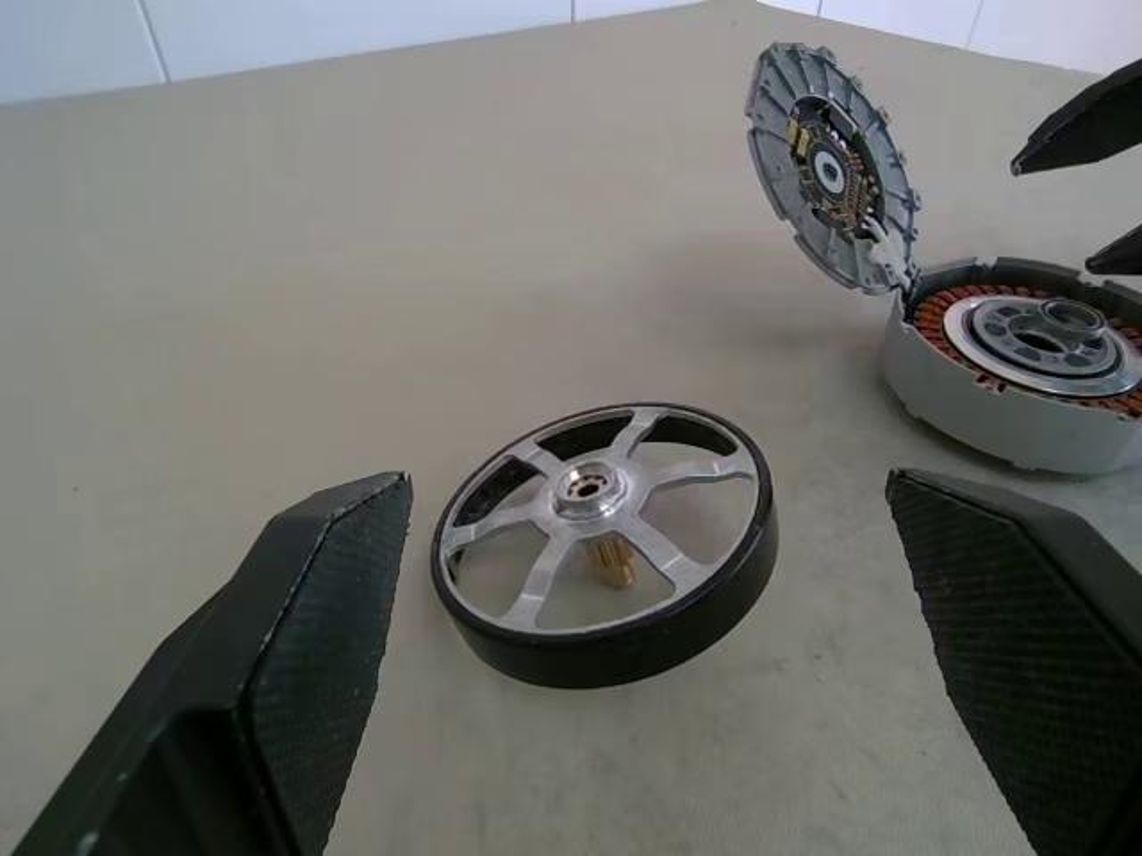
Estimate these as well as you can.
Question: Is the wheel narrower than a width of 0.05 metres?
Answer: No

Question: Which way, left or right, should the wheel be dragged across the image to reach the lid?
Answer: Right

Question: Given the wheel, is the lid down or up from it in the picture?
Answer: Up

